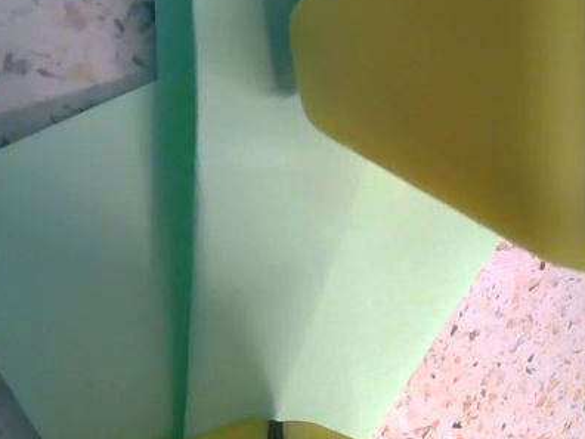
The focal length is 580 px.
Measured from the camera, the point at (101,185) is 7.3 centimetres away.
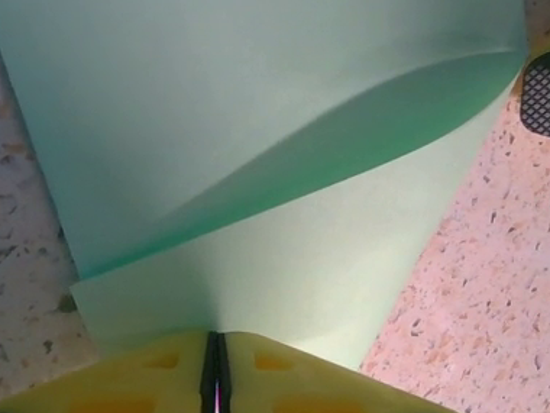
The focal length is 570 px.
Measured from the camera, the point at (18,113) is 7.3 centimetres away.
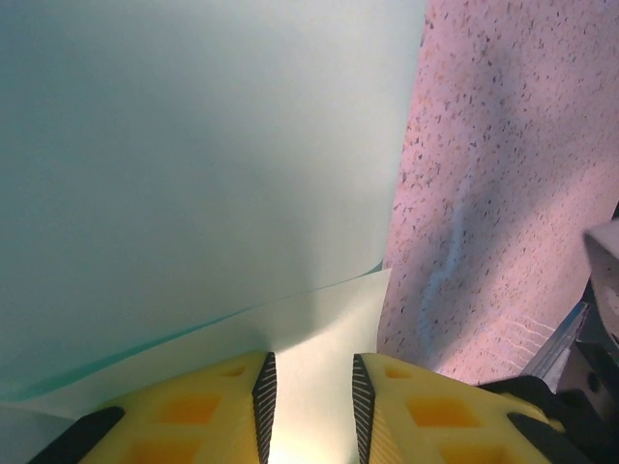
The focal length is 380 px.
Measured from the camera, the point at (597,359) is 13.0 centimetres away.
